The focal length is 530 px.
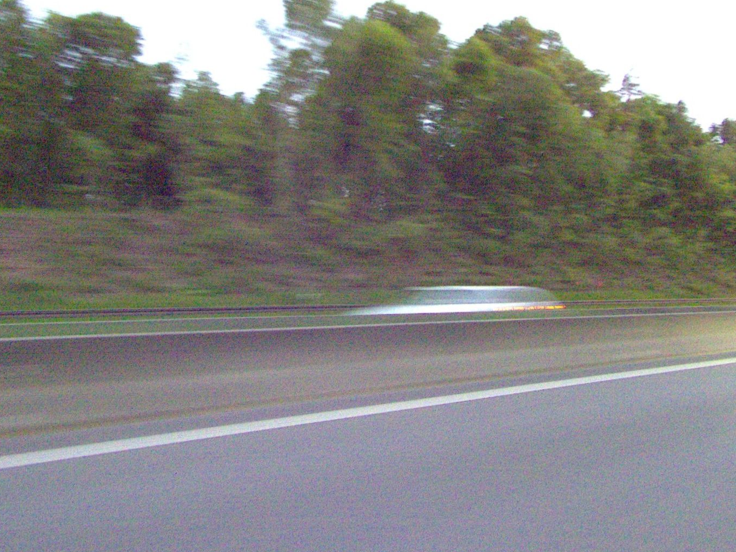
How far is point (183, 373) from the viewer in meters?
5.47

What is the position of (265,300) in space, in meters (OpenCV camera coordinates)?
(-5.96, 1.34, 30.29)

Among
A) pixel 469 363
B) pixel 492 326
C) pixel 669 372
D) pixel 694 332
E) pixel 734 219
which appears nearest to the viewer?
pixel 469 363

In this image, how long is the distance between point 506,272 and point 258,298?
2406 cm

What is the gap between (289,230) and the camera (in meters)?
37.3

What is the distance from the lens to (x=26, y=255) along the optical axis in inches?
1054

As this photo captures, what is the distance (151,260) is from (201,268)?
9.67 ft

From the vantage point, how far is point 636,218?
2867 inches

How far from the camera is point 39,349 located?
4686 millimetres

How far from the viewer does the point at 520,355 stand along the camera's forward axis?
338 inches

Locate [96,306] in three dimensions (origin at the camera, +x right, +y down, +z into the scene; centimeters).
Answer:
(-1300, 141, 2436)

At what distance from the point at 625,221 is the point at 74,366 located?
6708 cm

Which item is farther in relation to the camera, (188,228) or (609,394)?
(188,228)

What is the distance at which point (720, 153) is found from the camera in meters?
77.4

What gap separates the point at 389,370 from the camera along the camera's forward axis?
23.1 ft

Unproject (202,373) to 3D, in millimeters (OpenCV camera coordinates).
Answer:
(-1782, 1011, 5588)

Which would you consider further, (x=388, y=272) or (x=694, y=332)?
(x=388, y=272)

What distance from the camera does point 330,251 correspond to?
3963 cm

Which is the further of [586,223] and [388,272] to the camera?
[586,223]

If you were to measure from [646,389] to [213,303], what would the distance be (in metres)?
23.5

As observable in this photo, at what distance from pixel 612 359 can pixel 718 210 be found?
84.7m

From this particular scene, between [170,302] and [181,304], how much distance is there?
1.87 ft

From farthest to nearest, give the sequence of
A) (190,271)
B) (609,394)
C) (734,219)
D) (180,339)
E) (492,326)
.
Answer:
(734,219), (190,271), (492,326), (609,394), (180,339)
